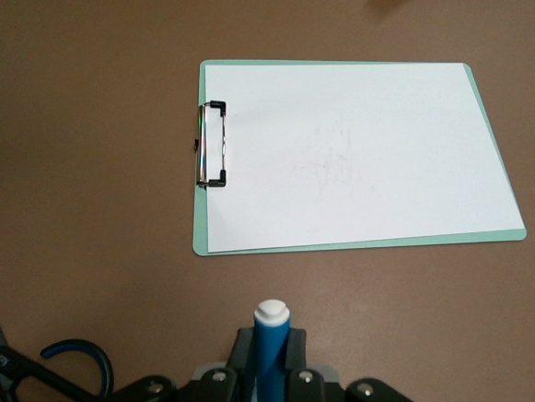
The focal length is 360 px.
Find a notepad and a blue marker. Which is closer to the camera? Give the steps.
Notepad: pixel (351, 156), depth ≈ 35.2 cm
Blue marker: pixel (271, 315), depth ≈ 15.0 cm
Compare the depths: 15.0 < 35.2
Answer: blue marker
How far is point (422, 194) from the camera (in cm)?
34.4
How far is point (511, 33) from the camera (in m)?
0.448
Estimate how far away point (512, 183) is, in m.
0.360
